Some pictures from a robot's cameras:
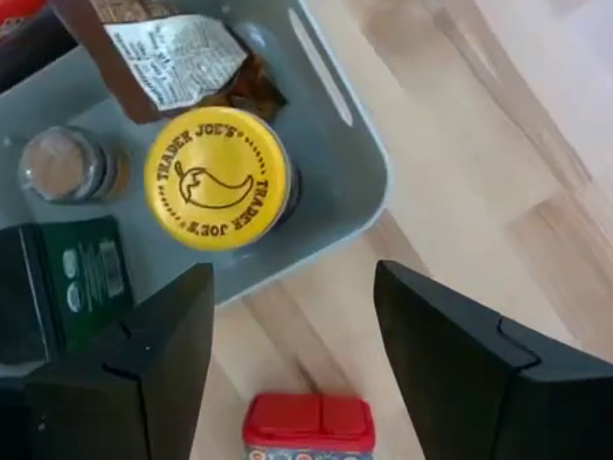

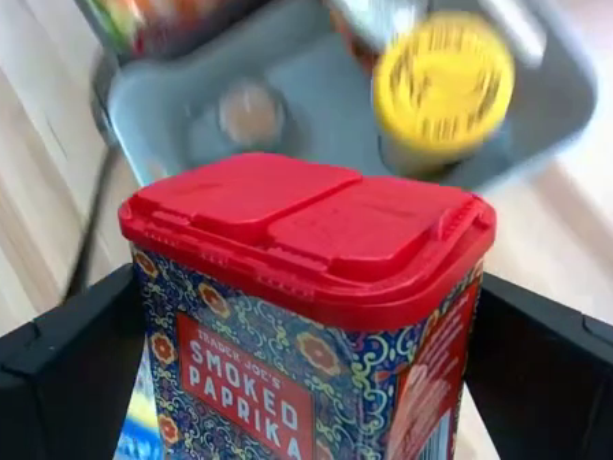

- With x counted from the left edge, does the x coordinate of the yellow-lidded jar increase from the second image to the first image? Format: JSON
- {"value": "no"}
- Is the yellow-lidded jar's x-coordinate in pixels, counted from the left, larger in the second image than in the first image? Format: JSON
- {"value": "yes"}
